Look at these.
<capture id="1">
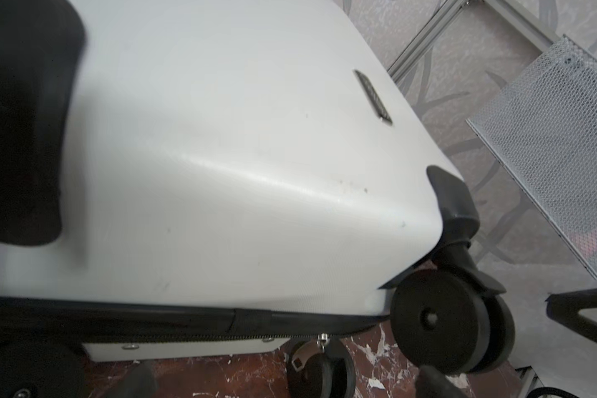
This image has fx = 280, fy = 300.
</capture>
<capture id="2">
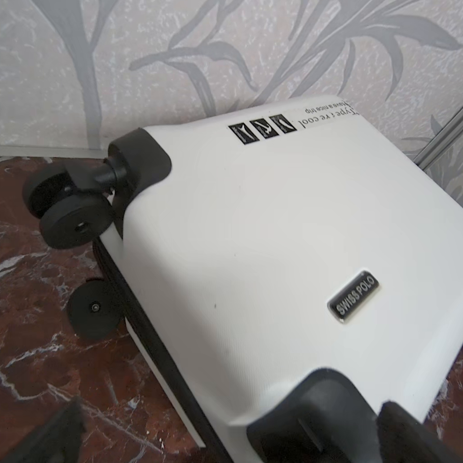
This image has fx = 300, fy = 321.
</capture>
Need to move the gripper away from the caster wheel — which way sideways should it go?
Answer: right
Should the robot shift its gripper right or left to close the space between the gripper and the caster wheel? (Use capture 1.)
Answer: right
